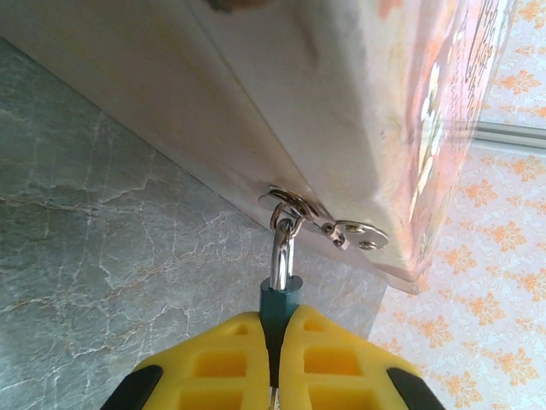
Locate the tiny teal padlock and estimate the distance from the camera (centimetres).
(280, 303), 8.4cm
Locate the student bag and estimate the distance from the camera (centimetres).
Not visible
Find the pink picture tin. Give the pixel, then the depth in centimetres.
(341, 102), 4.4cm
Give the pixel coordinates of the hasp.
(357, 232)
